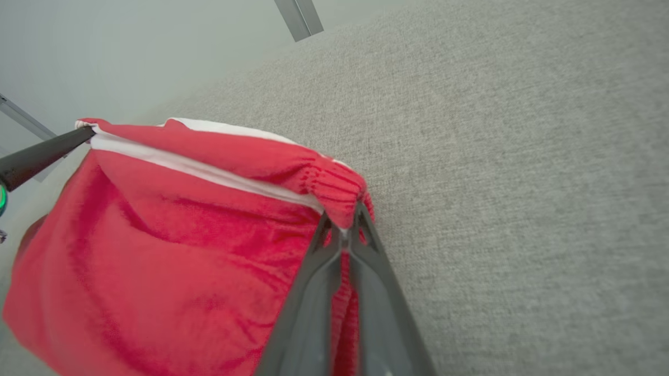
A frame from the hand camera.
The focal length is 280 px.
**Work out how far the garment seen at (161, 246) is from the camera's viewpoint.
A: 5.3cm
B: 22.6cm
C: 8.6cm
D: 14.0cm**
D

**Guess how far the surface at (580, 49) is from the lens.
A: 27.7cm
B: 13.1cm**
B

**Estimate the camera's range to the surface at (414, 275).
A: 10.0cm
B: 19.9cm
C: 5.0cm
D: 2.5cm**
A

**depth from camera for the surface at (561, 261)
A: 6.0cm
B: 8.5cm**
B

